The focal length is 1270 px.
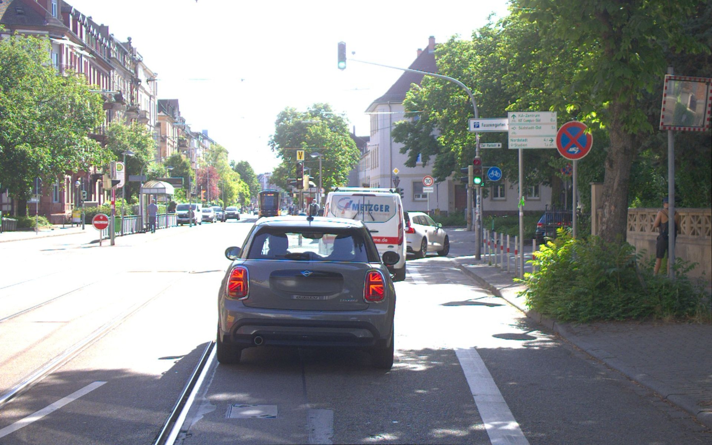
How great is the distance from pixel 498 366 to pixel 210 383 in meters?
3.37

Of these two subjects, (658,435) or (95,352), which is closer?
(658,435)

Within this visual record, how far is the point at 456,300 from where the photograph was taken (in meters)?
22.8

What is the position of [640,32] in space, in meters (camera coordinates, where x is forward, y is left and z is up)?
(17.19, -3.88, 2.49)

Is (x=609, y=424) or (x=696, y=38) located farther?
(x=696, y=38)

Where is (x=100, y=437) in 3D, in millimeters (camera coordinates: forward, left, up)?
(8426, 1678, -1447)

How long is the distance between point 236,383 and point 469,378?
224 centimetres

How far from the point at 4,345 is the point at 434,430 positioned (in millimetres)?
6631

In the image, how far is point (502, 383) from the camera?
38.1 feet

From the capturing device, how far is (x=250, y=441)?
8224 mm

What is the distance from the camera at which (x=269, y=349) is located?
38.2 ft

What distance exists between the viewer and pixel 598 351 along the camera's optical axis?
14.7 metres

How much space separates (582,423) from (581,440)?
1.84ft

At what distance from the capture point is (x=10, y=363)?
484 inches

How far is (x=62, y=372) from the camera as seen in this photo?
12.0m

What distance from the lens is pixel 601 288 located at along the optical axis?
17.3m

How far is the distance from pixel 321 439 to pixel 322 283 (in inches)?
129

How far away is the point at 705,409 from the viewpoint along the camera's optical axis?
10097mm

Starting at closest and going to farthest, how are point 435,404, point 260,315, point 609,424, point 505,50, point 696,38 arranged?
point 609,424 → point 435,404 → point 260,315 → point 696,38 → point 505,50

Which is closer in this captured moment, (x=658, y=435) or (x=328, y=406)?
(x=658, y=435)

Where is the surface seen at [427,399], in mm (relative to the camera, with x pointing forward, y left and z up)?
(10502, -610, -1488)

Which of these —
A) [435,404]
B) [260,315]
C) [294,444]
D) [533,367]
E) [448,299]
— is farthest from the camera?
[448,299]

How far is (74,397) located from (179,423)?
1.54 m
